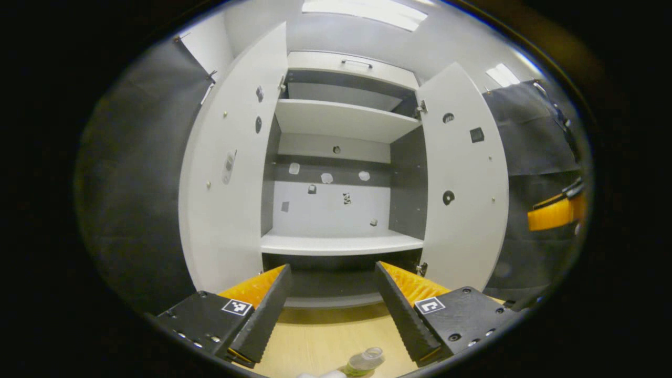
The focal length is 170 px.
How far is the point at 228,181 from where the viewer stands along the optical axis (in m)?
0.182

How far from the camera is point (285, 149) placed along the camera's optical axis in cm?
61.7

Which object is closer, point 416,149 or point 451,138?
point 451,138

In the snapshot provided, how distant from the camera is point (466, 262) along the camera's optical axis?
25.3cm

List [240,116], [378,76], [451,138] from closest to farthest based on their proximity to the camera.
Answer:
[240,116] → [451,138] → [378,76]

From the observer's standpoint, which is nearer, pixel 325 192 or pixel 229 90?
pixel 229 90

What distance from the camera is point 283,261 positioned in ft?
1.886

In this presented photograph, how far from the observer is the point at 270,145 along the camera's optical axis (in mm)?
461

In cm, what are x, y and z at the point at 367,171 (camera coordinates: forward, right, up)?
(68.5, 13.4, 9.4)

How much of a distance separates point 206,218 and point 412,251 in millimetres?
546

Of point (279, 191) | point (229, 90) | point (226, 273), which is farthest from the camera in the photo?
point (279, 191)

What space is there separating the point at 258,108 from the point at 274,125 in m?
0.237

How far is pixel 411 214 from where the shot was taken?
52.2 centimetres

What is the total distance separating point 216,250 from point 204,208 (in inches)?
2.29

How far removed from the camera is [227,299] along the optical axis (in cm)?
6.5

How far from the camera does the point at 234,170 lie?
201mm

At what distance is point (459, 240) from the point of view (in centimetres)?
29.4

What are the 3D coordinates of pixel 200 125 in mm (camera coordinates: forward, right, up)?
(103, -122, 68)

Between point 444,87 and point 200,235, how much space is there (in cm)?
61.6

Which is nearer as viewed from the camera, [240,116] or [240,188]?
[240,116]

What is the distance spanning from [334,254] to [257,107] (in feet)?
1.271

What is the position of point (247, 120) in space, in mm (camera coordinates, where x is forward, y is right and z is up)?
(213, -137, 126)

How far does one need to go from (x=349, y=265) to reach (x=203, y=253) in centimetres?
61.0
